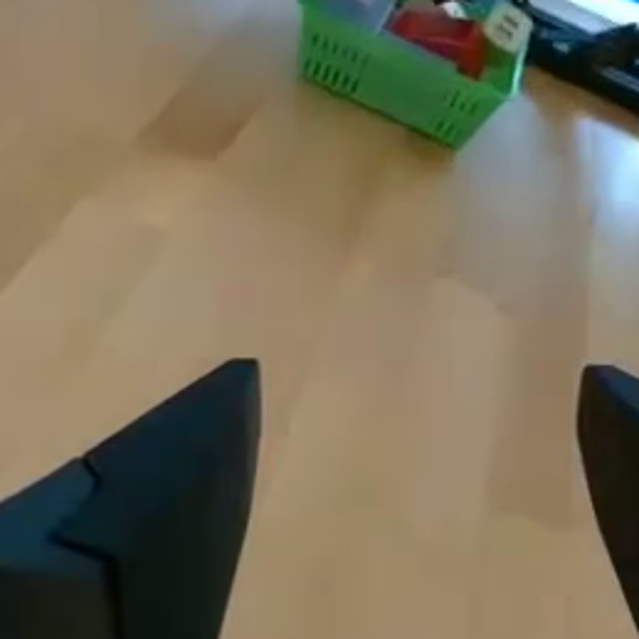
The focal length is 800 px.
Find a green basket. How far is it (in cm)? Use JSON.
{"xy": [366, 65], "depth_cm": 53.3}
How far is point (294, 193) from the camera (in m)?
0.47
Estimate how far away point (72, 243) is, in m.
0.39
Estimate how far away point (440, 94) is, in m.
0.53
